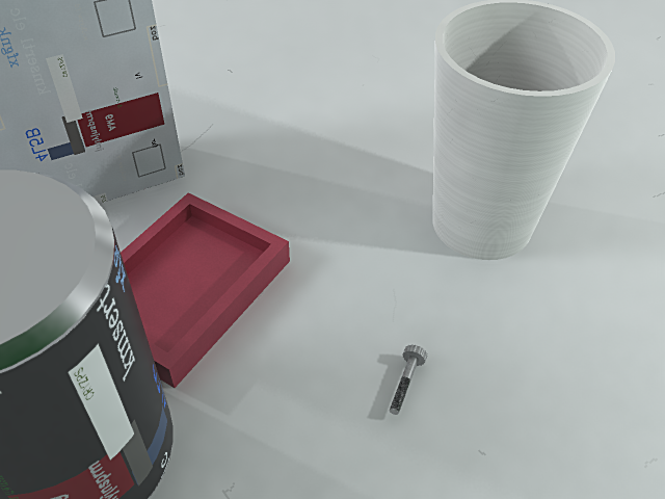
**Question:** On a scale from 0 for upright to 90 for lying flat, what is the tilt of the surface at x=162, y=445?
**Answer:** Roughly 0 deg.

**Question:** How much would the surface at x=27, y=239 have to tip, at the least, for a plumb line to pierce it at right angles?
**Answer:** Roughly 0 deg.

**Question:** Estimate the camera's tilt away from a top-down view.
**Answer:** Roughly 42 deg.

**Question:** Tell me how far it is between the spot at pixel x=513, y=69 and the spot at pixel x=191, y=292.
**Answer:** Roughly 6.8 inches.

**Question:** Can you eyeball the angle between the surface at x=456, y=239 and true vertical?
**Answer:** Roughly 6 deg.

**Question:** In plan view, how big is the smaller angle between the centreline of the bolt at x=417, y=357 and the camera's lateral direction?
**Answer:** Roughly 69 deg.

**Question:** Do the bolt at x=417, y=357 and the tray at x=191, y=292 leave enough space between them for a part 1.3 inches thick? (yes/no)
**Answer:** Yes.

